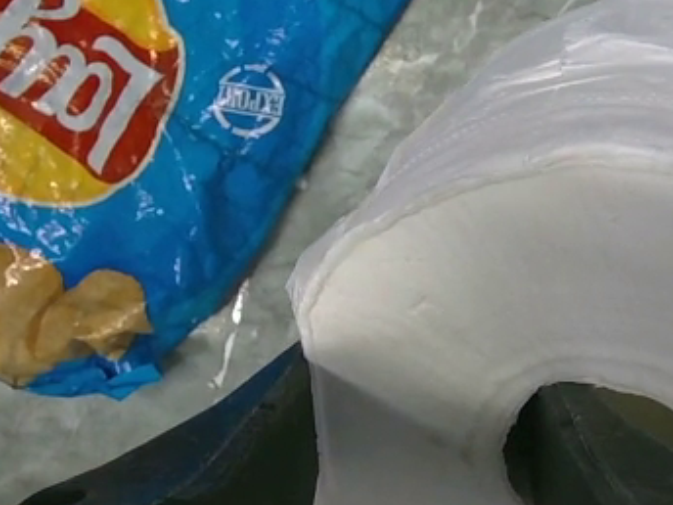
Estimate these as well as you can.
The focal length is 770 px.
What's the range from the camera to point x=394, y=218 in cm?
Answer:
11.6
How far is point x=139, y=269 from where the picture was taken in cm?
Answer:
27.7
Of point x=85, y=363 and point x=423, y=335, which one is farther from the camera?
Answer:
point x=85, y=363
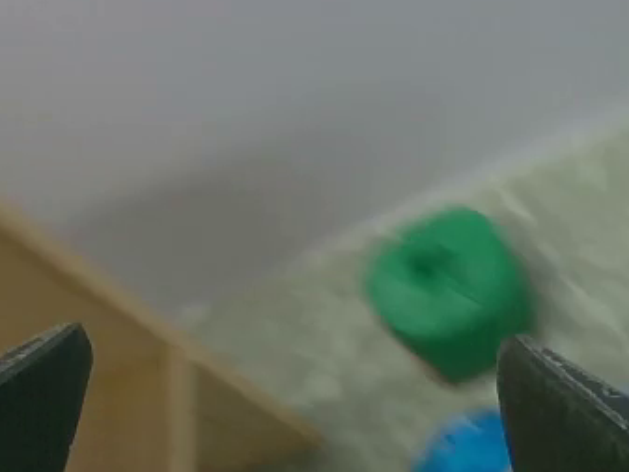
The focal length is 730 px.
What's the range from the camera to point x=180, y=198 in cm?
Answer:
68.5
How far is point x=133, y=99 from where the picture was taken in cm?
Answer:
59.1
Of point x=30, y=17 and point x=23, y=144, which one is farther from the camera?
Answer:
point x=23, y=144
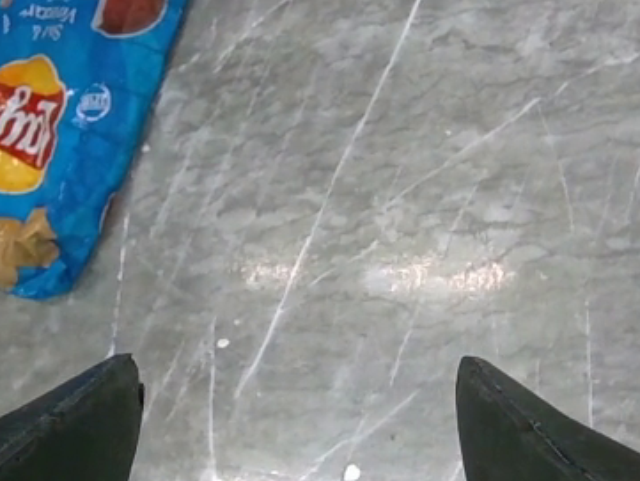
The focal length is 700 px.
What's the range from the camera to point x=483, y=203 in cm?
Answer:
34.7
How far is point x=68, y=457 from where the picture was taken in cm?
Answer:
10.5
Of point x=405, y=467 and point x=204, y=109, which one is farther from the camera?
Answer:
point x=204, y=109
